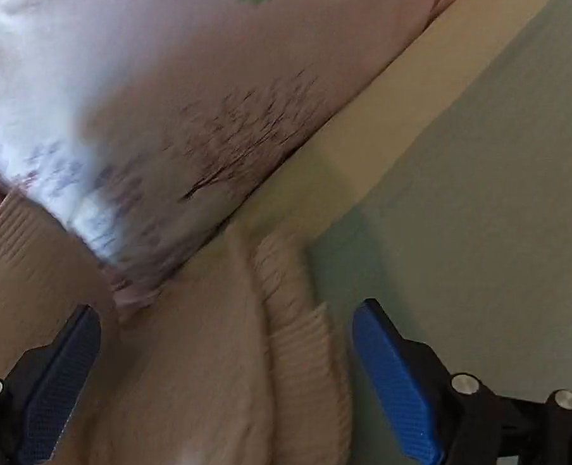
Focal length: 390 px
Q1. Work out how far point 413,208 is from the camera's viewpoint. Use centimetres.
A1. 18.8 cm

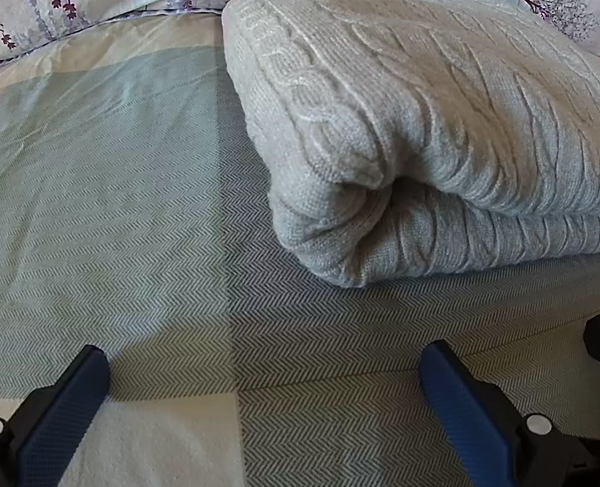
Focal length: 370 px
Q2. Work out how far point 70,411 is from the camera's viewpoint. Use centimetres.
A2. 7.5 cm

